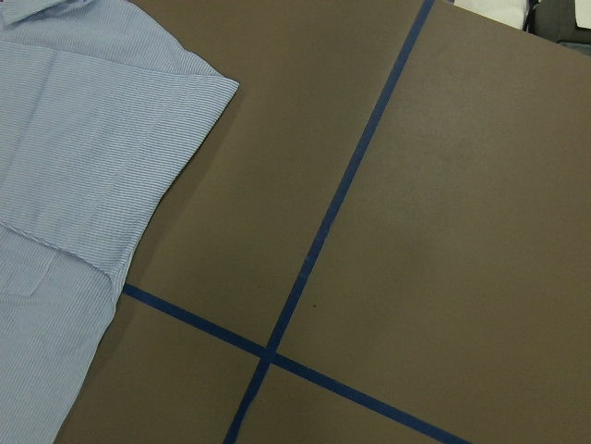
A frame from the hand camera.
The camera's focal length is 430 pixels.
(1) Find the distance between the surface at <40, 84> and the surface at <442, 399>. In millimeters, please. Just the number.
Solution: 498
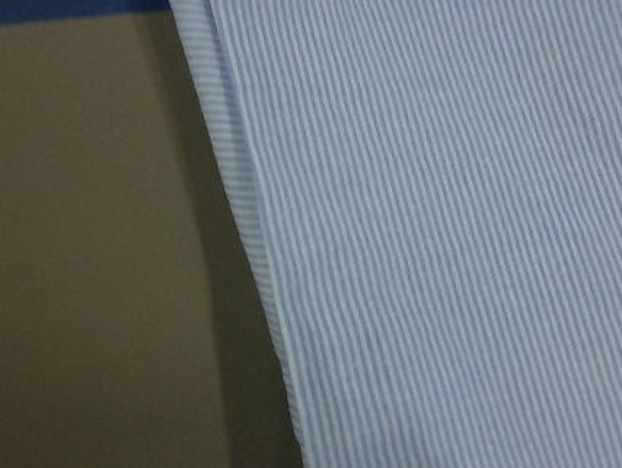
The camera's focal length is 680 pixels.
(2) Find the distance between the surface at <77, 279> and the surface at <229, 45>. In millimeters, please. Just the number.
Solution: 78
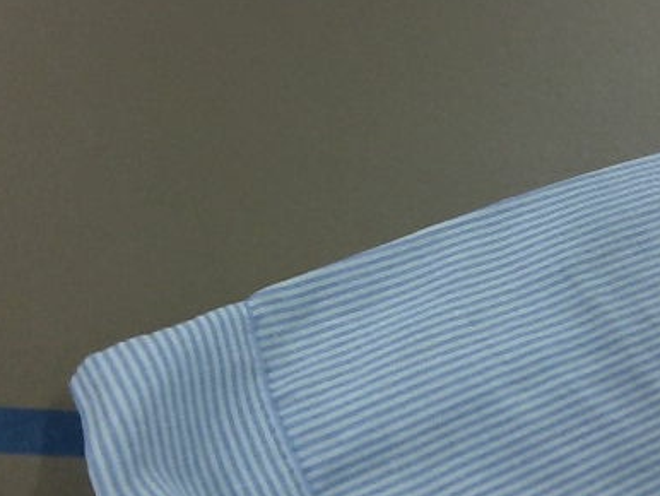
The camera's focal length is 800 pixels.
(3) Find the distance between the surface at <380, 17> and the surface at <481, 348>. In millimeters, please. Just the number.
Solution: 118
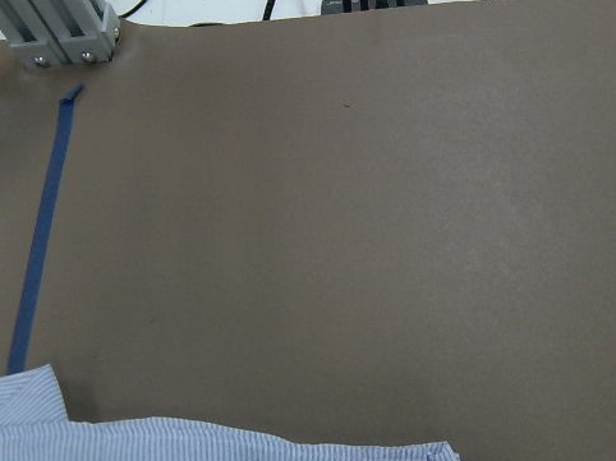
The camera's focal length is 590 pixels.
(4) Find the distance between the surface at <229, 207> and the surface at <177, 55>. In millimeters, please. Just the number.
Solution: 129
